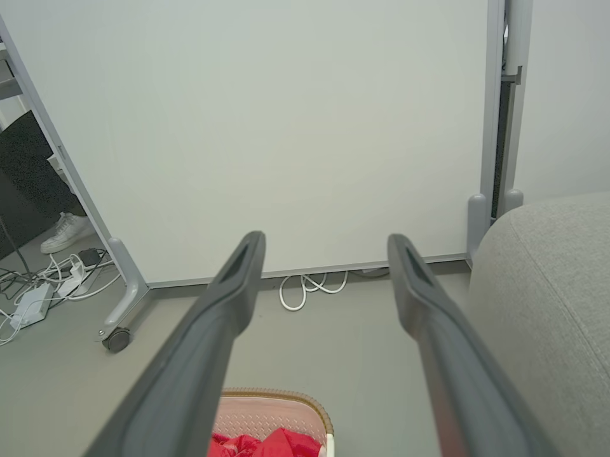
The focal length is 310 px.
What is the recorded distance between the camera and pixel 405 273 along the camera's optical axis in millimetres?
82

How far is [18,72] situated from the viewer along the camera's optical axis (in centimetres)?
69.8

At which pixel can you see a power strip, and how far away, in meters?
(34, 304), 1.111 meters

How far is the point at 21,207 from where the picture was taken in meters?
1.61

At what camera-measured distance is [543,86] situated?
556 mm

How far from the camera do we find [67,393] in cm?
76.7

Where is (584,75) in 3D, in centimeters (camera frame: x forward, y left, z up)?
(53.3, -53.4, 29.5)

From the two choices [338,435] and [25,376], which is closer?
[338,435]

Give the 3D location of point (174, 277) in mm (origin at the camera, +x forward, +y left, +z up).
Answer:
(947, 385, -143)

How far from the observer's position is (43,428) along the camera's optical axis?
691 millimetres

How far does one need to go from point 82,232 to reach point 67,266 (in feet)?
1.73

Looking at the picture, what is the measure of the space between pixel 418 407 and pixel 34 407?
875 mm

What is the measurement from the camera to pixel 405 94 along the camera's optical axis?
1.992 feet

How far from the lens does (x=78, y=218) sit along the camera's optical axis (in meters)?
1.67

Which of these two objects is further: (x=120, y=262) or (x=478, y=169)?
(x=120, y=262)

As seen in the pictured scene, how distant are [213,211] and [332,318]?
0.41 metres

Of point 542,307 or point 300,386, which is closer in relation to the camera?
point 542,307

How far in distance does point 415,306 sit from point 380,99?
0.62 meters
